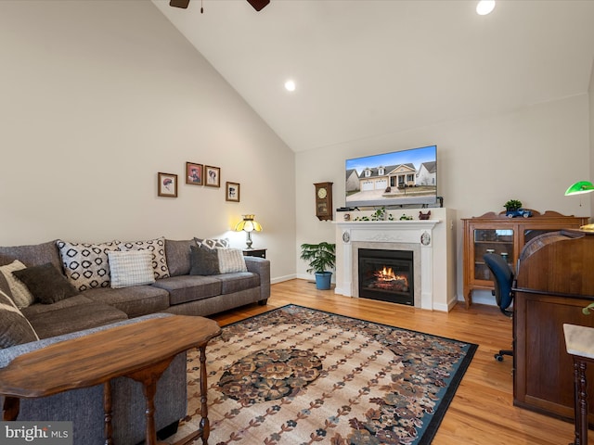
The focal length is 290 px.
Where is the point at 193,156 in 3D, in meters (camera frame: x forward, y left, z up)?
(4.29, 1.54, 0.99)

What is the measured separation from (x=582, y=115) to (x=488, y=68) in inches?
47.8

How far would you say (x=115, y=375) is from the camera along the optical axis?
0.99m

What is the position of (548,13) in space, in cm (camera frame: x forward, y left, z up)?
(277, -243, 202)

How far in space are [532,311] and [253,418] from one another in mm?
1819

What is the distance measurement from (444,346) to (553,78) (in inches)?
130

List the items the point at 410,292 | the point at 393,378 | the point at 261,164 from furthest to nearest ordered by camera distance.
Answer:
the point at 261,164 > the point at 410,292 > the point at 393,378

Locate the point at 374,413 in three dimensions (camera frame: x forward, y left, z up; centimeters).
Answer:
(174, -47, -115)

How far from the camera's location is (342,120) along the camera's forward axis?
190 inches

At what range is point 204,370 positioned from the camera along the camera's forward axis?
1.39 metres

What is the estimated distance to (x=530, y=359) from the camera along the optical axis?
70.1 inches

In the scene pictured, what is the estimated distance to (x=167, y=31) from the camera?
4.02 metres

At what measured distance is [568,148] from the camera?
3434 millimetres

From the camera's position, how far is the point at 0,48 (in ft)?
9.01

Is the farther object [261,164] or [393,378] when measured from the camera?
[261,164]

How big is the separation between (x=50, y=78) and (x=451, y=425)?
4.60m

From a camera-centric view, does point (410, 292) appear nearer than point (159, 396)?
No

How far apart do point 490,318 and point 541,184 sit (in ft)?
5.85

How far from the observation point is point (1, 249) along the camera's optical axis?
259 cm

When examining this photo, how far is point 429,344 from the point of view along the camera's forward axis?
106 inches

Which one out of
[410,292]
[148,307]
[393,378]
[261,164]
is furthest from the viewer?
[261,164]

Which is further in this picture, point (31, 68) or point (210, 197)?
point (210, 197)

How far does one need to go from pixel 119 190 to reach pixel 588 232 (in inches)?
170
